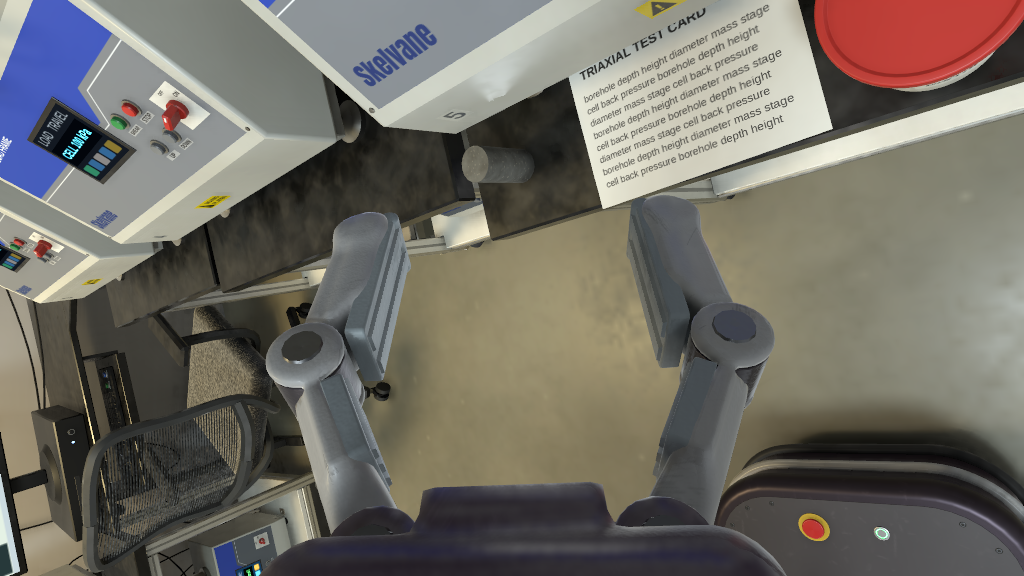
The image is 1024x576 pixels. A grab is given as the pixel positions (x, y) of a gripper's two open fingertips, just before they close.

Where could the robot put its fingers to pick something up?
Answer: [[494, 191], [496, 136]]

